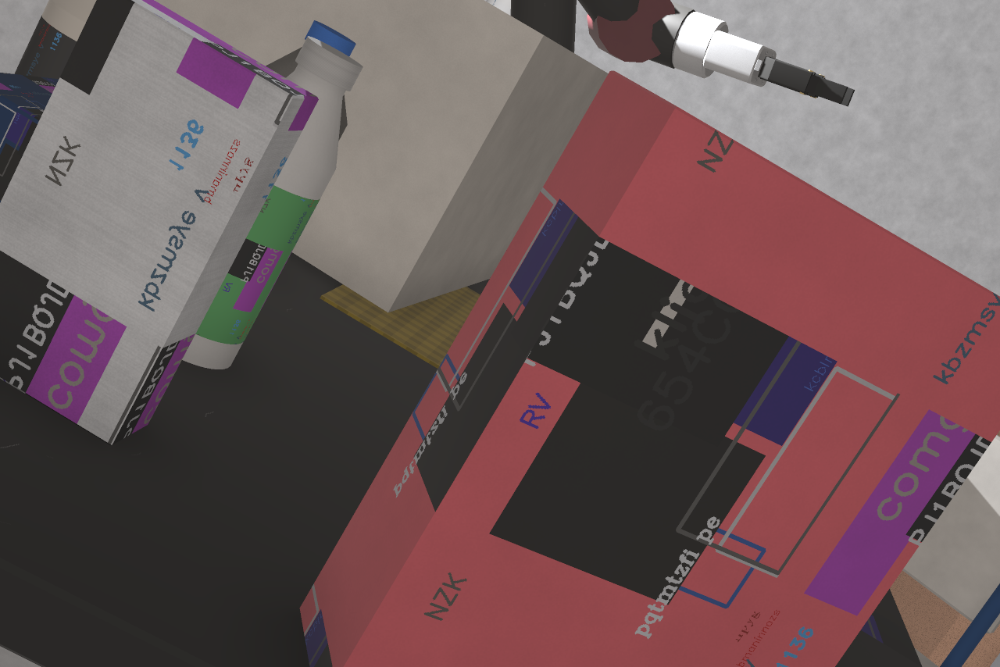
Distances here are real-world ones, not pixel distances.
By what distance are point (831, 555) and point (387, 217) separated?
52.0 cm

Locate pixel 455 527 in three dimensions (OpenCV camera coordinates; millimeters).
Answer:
(-14, 61, 401)

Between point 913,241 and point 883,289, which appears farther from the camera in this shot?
point 913,241

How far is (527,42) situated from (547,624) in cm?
52.7

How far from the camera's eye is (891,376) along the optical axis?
1.376 feet

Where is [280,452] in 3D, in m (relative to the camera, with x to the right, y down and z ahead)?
(-0.101, 0.055, 0.588)

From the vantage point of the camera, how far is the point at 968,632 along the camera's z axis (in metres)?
2.175

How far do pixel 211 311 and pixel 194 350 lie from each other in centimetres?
2.2

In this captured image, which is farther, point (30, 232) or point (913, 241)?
point (913, 241)

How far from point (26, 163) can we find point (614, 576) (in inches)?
10.72

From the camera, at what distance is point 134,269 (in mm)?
492

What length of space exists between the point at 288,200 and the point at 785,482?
29.3cm

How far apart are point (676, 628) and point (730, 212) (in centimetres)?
14.7

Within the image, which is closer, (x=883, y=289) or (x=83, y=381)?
(x=883, y=289)

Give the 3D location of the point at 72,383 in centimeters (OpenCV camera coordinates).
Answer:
(-16.8, 2.0, 50.3)

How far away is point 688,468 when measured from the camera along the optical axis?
0.414m

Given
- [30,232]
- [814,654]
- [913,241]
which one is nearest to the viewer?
[814,654]

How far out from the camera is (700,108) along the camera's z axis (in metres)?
3.920

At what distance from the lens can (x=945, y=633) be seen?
385.4cm

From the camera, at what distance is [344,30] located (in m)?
0.888

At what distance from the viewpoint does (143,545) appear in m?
0.451

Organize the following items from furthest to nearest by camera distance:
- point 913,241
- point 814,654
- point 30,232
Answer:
point 913,241 → point 30,232 → point 814,654

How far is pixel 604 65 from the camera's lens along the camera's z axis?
152.11 inches
